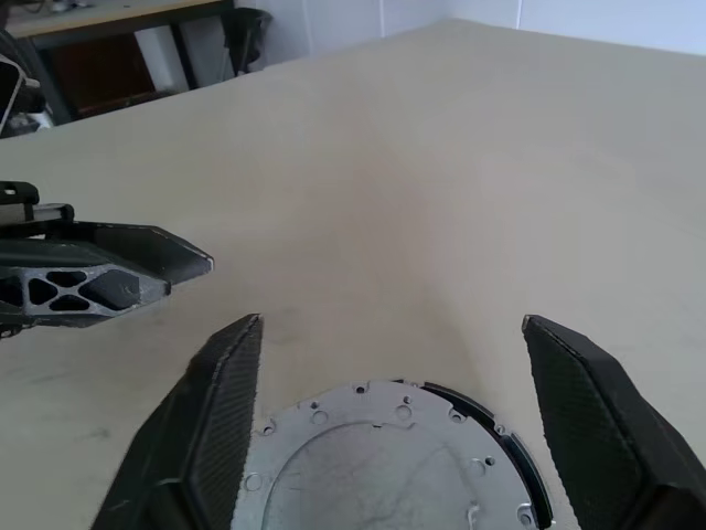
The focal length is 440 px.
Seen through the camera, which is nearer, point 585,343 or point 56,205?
point 585,343

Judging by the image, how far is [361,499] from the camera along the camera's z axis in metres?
0.123

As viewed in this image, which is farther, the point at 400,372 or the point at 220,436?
the point at 400,372

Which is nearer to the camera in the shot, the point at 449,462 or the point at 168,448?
the point at 168,448

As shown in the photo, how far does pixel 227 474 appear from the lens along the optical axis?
7.2 centimetres

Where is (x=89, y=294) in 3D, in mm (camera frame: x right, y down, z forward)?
(-89, 10, 147)

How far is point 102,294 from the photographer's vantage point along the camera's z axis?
148mm

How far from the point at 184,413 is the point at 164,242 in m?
0.138

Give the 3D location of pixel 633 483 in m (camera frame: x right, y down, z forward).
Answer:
(0.042, 0.032, 0.063)

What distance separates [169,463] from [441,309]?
0.186 meters

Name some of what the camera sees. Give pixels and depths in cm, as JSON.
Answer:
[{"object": "grey round lid", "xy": [386, 452], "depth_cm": 13.3}]

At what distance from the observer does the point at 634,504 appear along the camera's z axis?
6.3 cm

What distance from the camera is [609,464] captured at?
6.8 cm

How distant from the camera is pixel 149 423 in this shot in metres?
0.068

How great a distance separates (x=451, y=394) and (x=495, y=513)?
63mm

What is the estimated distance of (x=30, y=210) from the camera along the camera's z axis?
0.183 m

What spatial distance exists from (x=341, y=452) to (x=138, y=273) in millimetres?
89

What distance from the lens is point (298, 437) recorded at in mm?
141
